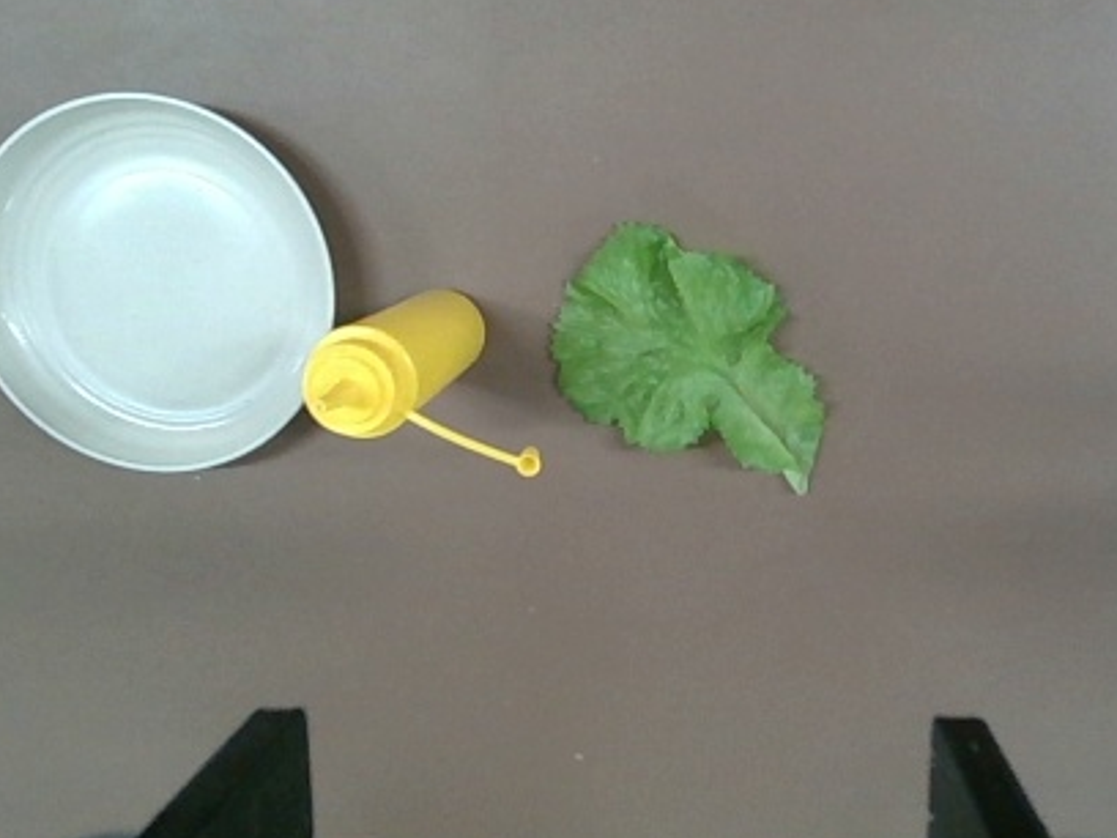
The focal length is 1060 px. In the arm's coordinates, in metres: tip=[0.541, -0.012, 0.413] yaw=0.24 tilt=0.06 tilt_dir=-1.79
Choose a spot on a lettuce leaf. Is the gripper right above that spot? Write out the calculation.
Lettuce leaf: at (666, 357)
Spot straight below the gripper: (691, 340)
Offset right in the picture: about -0.014 m
Offset up in the picture: about -0.009 m
Picture right, in the arm's axes = (cos(yaw), sin(yaw)) = (cos(0.24), sin(0.24)) = (0.971, 0.238)
Picture up, in the arm's axes = (-sin(yaw), cos(yaw)) = (-0.238, 0.971)
Move = offset right * picture right + offset up * picture up = -0.014 * (0.971, 0.238) + (-0.009) * (-0.238, 0.971) = (-0.011, -0.012) m
New position = tip + move = (0.541, -0.012) + (-0.011, -0.012) = (0.530, -0.024) m
Distance to move = sqrt((-0.011)^2 + (-0.012)^2) = 0.016 m
Lined up (within 0.02 m)? 0.016 < 0.02, so yes
